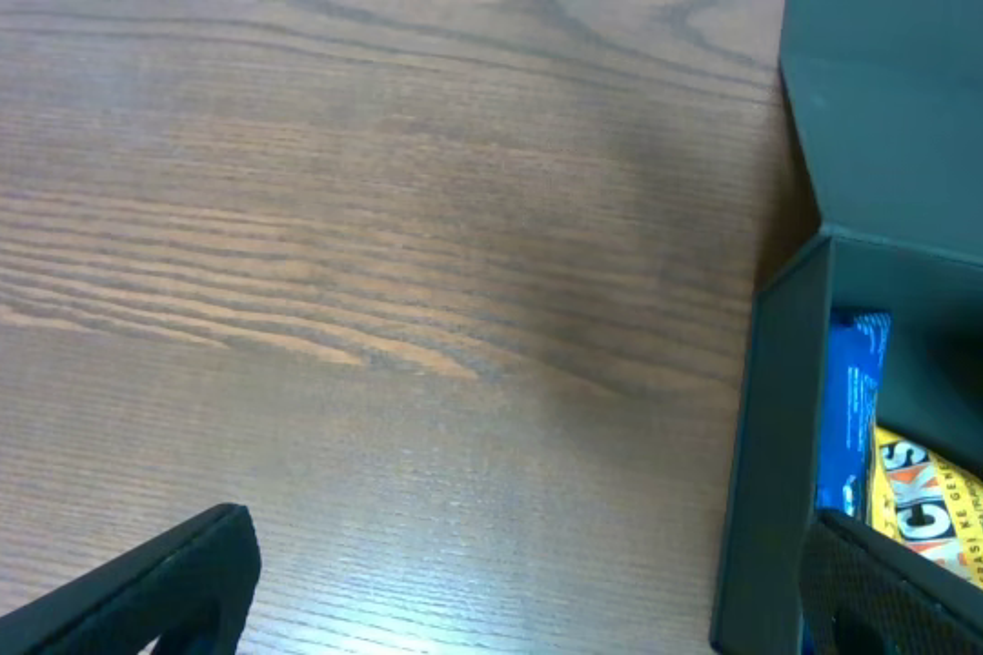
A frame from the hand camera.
Q: how much sideways and how much vertical for the gripper to target the lid at (x=945, y=88)
A: You'd go 26.1 cm to the right and 4.7 cm up.
Q: Check whether the yellow packet at (x=932, y=508) sits less than 10 cm away from the jaw tips.
A: no
Q: How far does the hand have to reach forward to get level with the lid at (x=945, y=88)?
A: About 32.1 cm, forward only.
